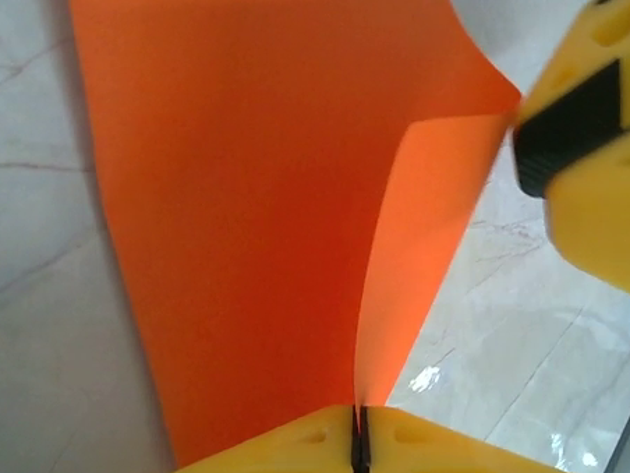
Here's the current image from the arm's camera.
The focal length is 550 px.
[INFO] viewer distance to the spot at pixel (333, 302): 12.3cm
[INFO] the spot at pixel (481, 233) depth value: 15.8cm
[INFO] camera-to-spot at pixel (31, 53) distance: 7.4cm
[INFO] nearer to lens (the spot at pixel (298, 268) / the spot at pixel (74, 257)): the spot at pixel (74, 257)
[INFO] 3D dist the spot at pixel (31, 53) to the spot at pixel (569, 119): 8.4cm
